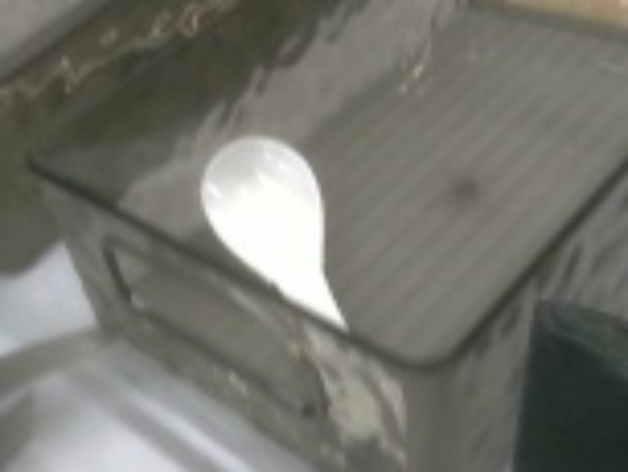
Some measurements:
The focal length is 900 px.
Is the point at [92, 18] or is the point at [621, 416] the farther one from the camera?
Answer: point at [92, 18]
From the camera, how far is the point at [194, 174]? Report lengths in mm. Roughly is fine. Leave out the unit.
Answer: 338
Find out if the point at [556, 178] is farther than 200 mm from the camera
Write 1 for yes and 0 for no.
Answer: 1
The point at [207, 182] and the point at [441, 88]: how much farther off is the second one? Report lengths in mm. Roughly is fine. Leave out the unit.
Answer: 64
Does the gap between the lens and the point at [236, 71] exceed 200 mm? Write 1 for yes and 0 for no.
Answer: 1
